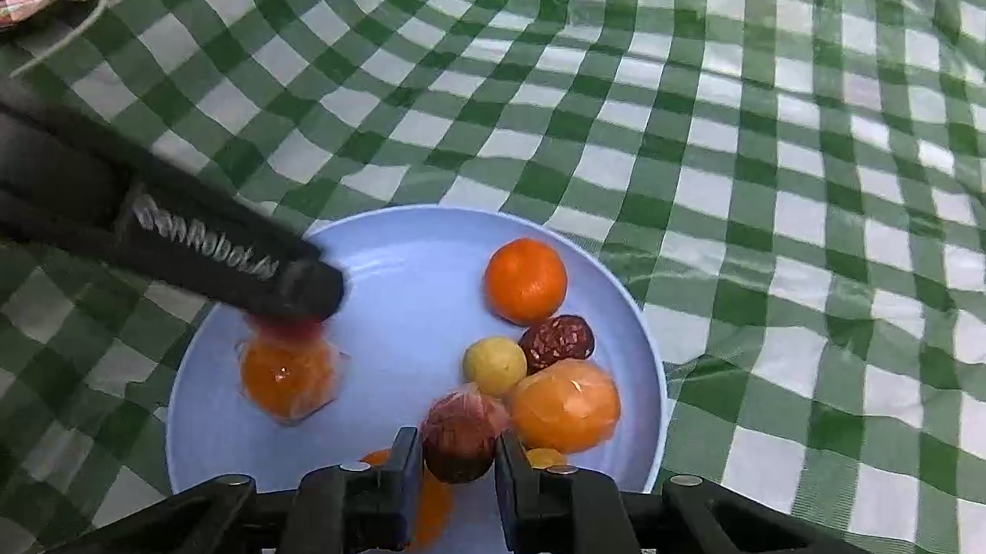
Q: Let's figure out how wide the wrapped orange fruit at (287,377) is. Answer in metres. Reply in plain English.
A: The real width of the wrapped orange fruit at (287,377) is roughly 0.040 m.
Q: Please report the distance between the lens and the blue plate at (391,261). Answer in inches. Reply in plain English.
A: Along the camera's viewing axis, the blue plate at (391,261) is 10.6 in out.
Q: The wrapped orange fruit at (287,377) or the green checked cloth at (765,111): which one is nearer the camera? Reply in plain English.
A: In this photo, of the wrapped orange fruit at (287,377) and the green checked cloth at (765,111), the one closer to the camera is the wrapped orange fruit.
